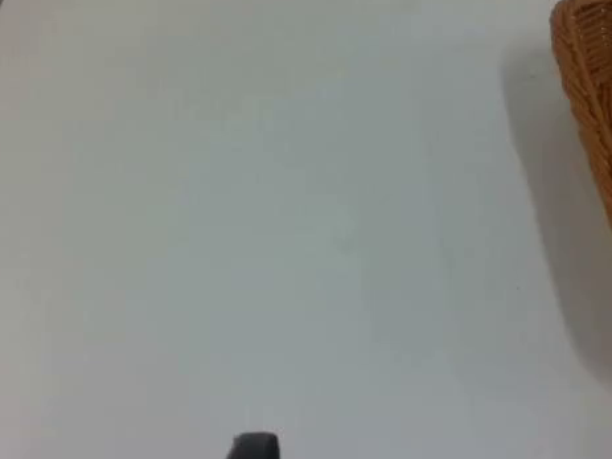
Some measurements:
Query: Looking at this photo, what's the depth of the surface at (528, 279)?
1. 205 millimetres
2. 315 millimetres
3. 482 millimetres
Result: 3
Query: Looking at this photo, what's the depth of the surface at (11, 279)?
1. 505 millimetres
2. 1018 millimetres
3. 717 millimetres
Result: 1
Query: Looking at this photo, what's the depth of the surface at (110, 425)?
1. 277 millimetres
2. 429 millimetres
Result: 2
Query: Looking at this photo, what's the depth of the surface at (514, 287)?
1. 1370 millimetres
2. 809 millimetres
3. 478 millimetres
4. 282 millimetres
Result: 3
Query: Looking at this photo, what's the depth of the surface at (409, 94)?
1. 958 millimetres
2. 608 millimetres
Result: 2
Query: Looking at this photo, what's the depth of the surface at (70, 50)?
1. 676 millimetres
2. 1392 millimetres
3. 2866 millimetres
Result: 1
